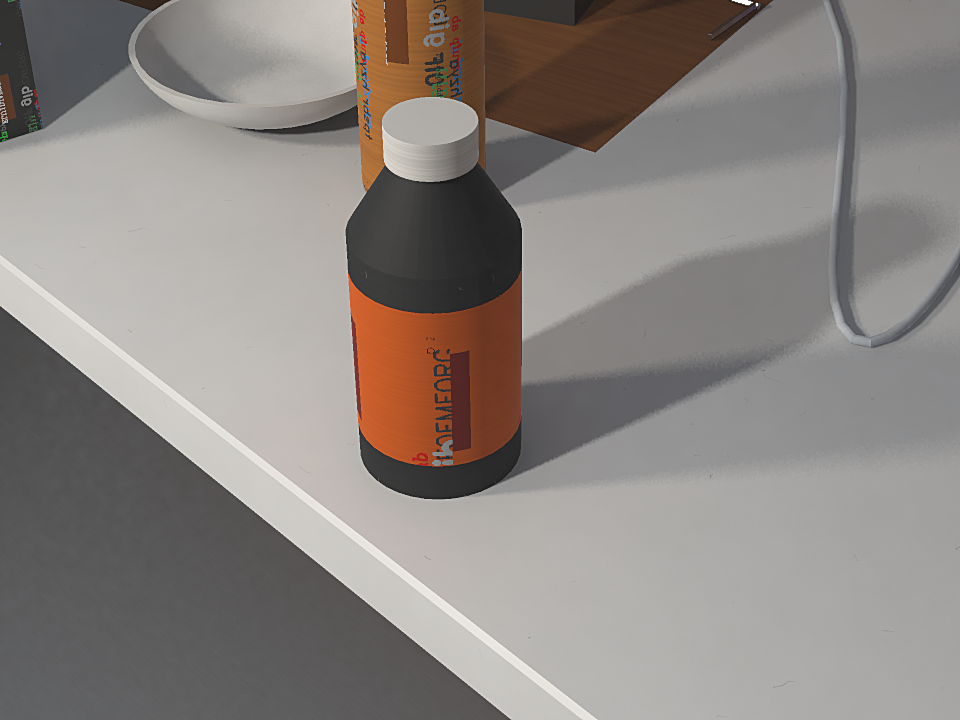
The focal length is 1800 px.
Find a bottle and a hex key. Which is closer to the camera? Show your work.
Bottle: at (436, 309), depth ≈ 57.0 cm
Hex key: at (735, 18), depth ≈ 89.3 cm
Depths: 57.0 < 89.3
Closer: bottle
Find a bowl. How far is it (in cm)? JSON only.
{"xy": [250, 60], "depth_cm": 86.3}
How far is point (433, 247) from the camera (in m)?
0.561
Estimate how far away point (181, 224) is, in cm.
75.7
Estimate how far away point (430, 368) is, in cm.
58.4
